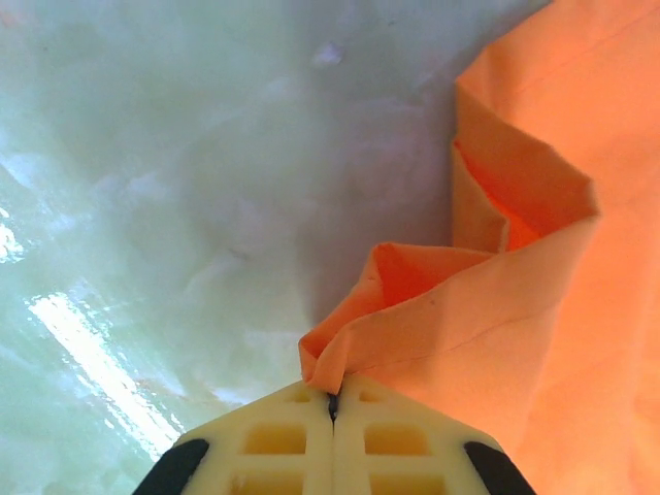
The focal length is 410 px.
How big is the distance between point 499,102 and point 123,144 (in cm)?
11.6

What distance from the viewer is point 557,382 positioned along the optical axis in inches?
7.05

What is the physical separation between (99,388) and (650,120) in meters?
0.21

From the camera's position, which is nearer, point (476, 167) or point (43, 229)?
point (43, 229)

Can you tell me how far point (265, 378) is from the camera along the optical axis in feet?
0.44

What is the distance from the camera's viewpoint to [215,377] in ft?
0.42

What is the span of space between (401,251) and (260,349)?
0.06 meters

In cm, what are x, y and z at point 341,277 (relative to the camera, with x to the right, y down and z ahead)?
(0.4, 1.0, 13.3)

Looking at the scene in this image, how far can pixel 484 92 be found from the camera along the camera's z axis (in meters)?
0.13

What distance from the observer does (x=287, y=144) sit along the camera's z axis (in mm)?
116

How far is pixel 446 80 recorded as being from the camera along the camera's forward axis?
0.13 m

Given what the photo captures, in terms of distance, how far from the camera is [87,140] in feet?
0.33

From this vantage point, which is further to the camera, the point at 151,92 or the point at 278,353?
the point at 278,353

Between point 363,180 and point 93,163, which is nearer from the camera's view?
point 93,163

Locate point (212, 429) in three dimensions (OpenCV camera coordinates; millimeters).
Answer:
(-19, 30, 67)

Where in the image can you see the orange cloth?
[536,309]

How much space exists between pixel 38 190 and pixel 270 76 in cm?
6.5

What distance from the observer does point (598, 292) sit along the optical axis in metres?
0.17
